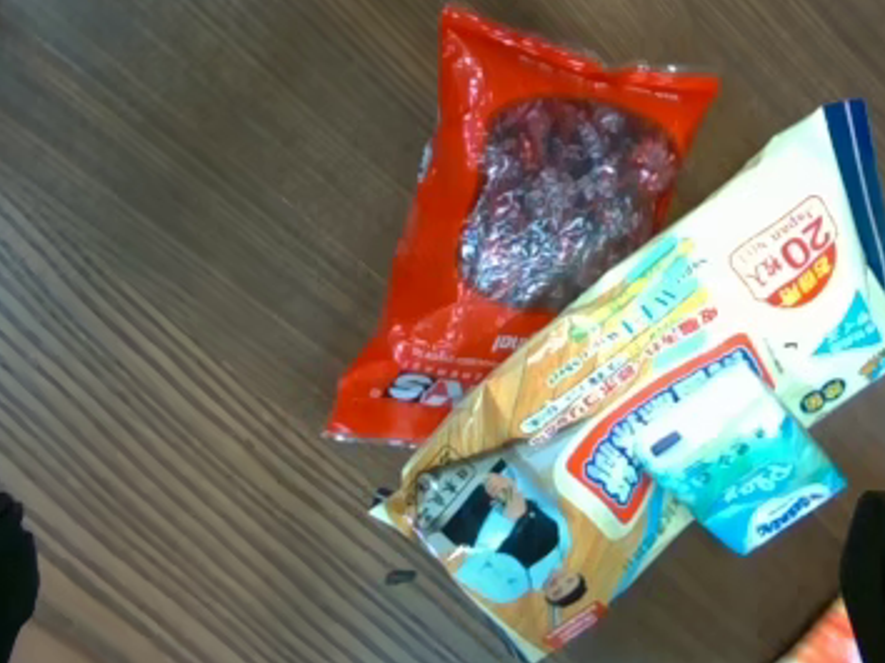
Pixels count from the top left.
Question: Verify: width of the small teal pack > 0.11 meters?
Answer: Nope

Question: Along the viewing direction, how far away is the packet at pixel [763, 293], in m? Tell me briefly.
Answer: Roughly 0.283 meters.

